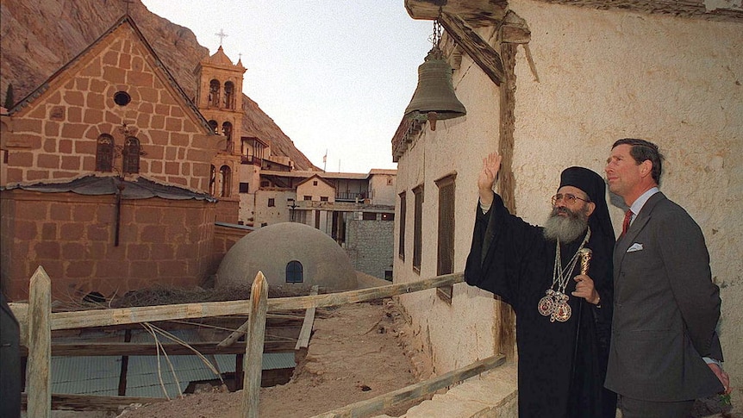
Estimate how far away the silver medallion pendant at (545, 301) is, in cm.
292.0
